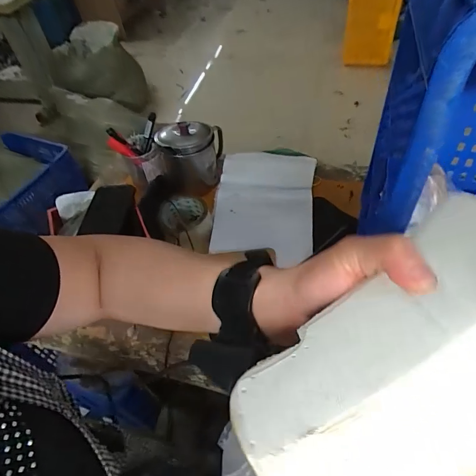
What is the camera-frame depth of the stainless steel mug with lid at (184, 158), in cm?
79.9
